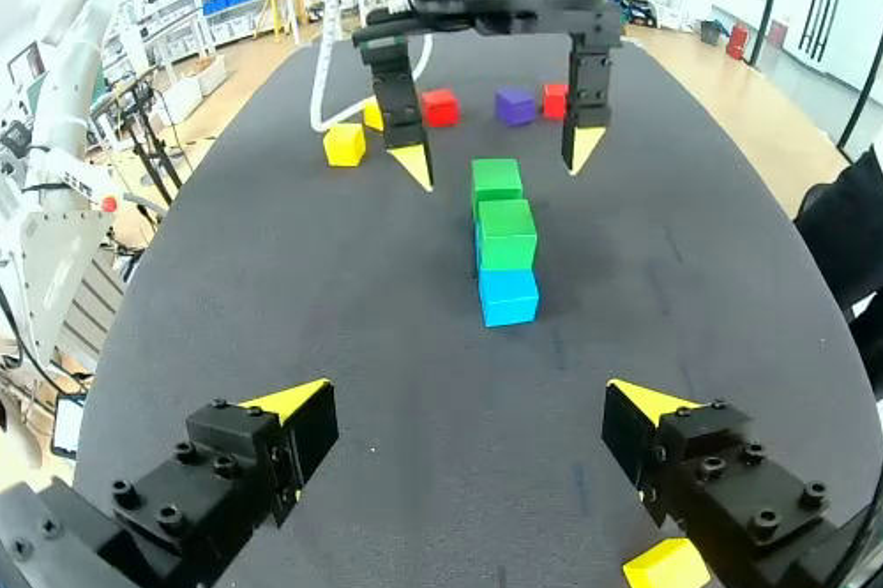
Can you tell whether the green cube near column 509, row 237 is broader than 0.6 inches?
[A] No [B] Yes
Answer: [B] Yes
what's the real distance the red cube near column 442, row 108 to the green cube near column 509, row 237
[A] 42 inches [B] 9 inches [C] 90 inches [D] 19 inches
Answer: [B] 9 inches
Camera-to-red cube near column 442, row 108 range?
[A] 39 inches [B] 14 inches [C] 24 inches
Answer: [B] 14 inches
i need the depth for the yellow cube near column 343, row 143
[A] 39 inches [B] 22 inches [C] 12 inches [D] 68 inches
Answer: [C] 12 inches
